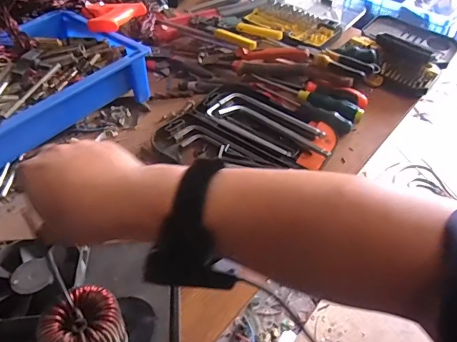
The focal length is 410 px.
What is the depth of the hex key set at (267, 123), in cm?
59.9
